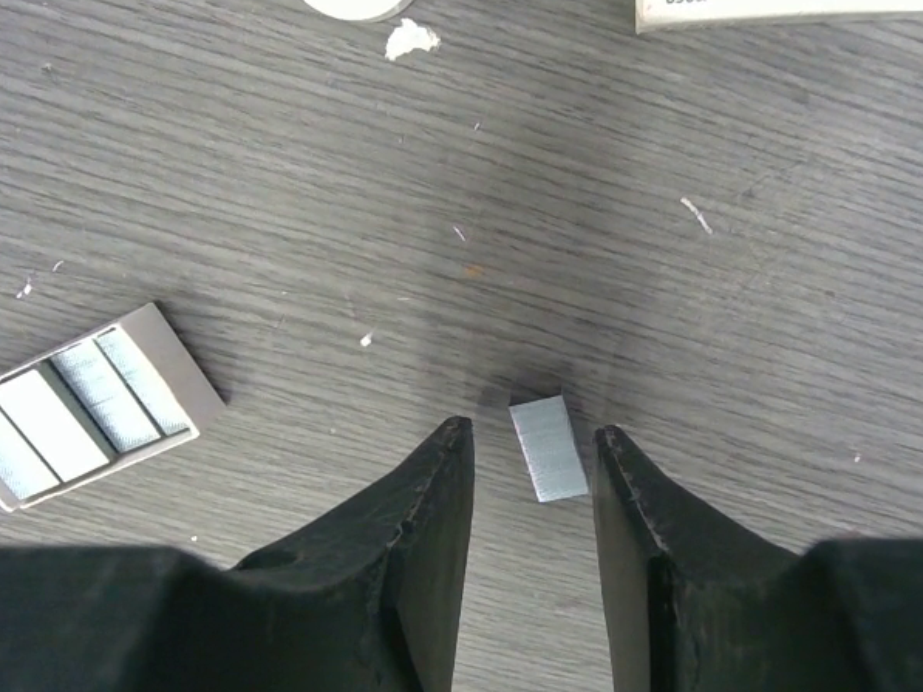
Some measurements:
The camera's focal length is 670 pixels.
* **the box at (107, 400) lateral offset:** Left 10 centimeters.
